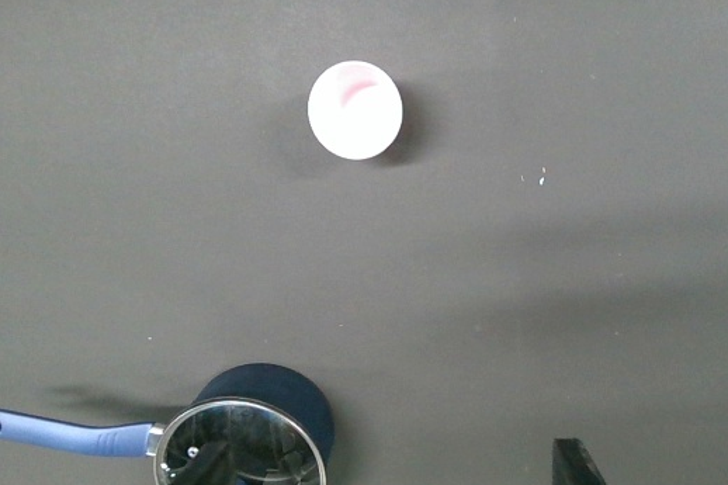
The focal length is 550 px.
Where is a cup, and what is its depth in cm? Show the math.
Location: (353, 110)
Edge pixels: (355, 61), (355, 159)
Size in the image = 159 - 61 = 98 px
Actual size ~ 8.5 cm
Depth = focal length * actual size / size in the image = 550 * 8.5 / 98 = 47.7 cm
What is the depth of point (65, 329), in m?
0.582
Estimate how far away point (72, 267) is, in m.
0.562
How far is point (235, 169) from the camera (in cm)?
53.1
